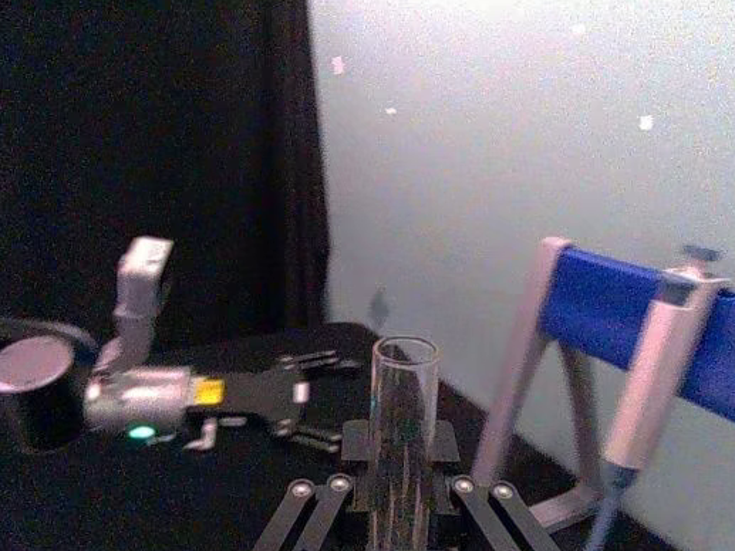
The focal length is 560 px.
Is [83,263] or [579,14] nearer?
[579,14]

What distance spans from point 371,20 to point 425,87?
0.182m

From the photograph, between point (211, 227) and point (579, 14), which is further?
point (211, 227)

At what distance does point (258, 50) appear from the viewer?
100.3 centimetres

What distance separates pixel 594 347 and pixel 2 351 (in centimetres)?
45.6

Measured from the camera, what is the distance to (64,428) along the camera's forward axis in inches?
17.96

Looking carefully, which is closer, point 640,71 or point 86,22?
point 640,71

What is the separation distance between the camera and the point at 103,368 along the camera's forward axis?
0.440m

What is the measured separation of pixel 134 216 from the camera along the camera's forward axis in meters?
0.971

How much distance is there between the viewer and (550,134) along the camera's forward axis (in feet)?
1.824

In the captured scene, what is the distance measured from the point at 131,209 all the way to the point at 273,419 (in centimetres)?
65.2

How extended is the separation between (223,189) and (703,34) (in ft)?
2.662

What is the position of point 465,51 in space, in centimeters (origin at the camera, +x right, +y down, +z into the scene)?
(11.6, -26.6, 65.4)

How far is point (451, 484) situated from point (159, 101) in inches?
37.66

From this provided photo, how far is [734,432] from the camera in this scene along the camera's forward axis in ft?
1.410

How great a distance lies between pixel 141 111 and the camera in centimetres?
93.7

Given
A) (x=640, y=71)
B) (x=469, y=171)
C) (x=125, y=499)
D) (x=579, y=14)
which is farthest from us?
(x=469, y=171)

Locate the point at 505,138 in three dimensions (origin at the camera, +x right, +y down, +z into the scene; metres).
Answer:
(0.153, -0.153, 0.617)

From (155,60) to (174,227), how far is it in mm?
287

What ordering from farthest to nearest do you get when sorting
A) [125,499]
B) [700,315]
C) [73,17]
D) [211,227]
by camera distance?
[211,227] → [73,17] → [125,499] → [700,315]

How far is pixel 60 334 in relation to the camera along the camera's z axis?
0.476 meters

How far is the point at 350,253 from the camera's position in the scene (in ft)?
3.365

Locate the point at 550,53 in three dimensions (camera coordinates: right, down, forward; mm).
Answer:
(180, -218, 539)
